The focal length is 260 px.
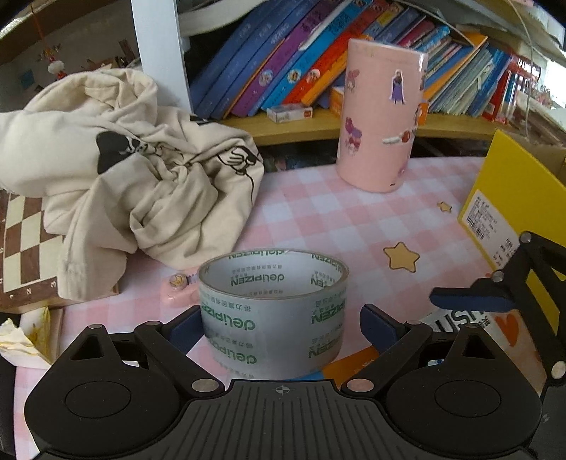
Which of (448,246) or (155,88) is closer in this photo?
(155,88)

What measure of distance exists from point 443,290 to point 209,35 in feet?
1.223

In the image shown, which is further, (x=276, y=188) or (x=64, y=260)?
(x=276, y=188)

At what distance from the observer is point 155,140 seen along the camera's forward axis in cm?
19.1

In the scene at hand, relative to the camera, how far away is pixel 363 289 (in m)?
0.206

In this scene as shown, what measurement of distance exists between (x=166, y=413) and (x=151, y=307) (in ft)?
0.557

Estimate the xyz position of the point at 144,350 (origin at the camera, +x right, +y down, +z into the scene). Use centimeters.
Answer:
(-4.8, 3.6, 7.6)

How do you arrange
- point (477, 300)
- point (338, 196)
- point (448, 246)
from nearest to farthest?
point (477, 300) → point (448, 246) → point (338, 196)

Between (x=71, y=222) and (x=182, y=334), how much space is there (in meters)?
0.114

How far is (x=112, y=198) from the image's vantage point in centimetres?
16.4

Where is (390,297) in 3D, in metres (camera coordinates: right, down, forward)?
(0.086, 0.043, 0.199)

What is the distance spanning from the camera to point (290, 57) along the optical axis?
29.2cm

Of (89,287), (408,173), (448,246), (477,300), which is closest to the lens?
(477,300)

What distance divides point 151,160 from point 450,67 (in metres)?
0.491

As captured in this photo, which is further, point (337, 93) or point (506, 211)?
point (337, 93)

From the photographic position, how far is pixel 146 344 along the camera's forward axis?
2.99 inches

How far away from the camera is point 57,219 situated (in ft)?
0.464

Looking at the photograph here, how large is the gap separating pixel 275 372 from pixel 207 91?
13.50 inches

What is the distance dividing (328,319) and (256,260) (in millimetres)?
64

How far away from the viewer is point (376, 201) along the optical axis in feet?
0.914

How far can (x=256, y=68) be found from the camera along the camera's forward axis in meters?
0.295

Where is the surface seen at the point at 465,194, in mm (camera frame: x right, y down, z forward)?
(245, -67, 294)

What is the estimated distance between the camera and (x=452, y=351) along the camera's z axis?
0.220 ft
